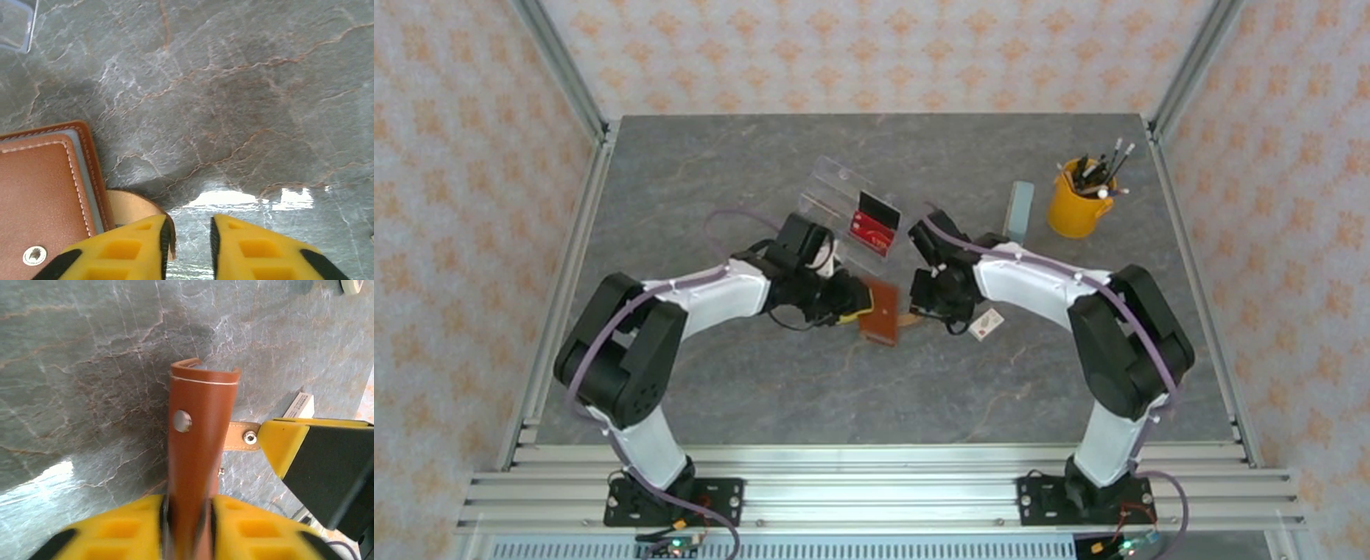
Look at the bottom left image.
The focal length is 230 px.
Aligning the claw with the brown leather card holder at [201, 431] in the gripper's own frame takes 0.2 inches to the right and 1.4 inches up.
